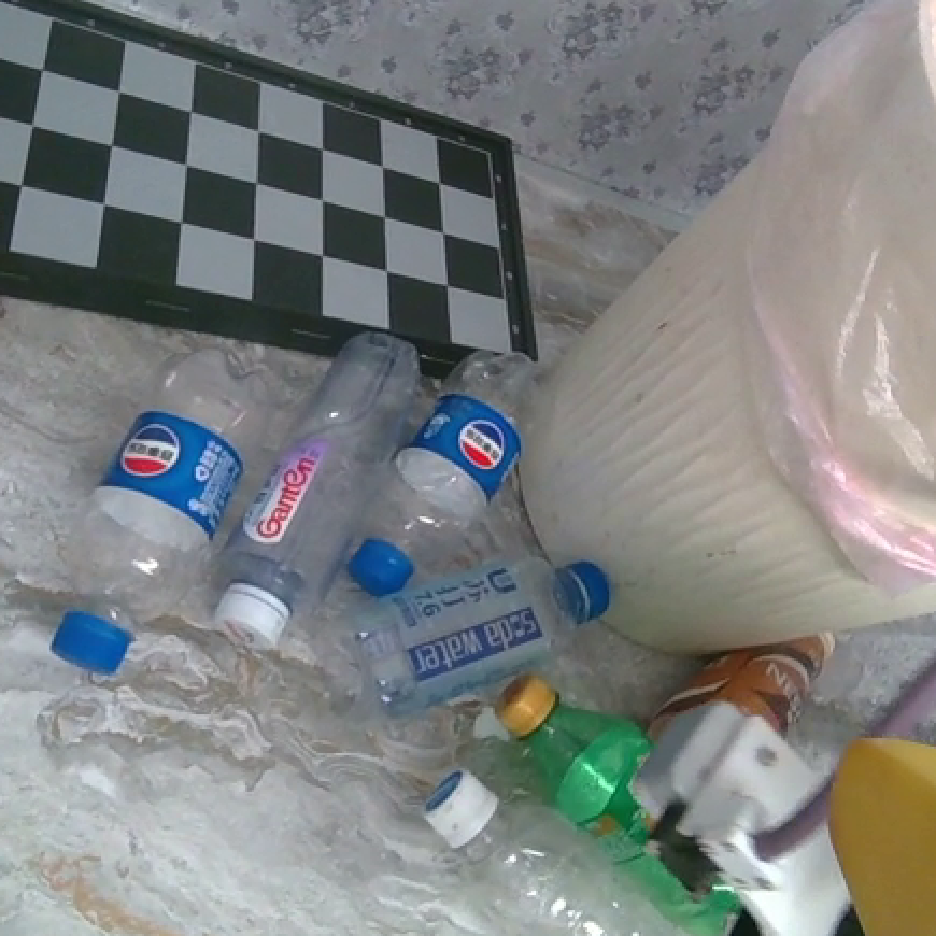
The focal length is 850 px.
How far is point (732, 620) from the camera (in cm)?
44.5
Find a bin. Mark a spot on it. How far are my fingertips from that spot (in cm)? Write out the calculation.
Where the fingertips would meet: pixel (405, 792), depth: about 9.3 cm
Bin: pixel (708, 431), depth: about 37.4 cm
Forward = object depth - fingertip depth = 37.4 - 9.3 = 28.1 cm
Right of the fingertips: about 13.9 cm
Down from the fingertips: about -5.4 cm
Total distance = sqrt(forward^2 + right^2 + down^2) = sqrt(28.1^2 + 13.9^2 + (-5.4)^2) = 31.8 cm
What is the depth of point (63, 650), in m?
0.356
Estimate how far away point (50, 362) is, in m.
0.432
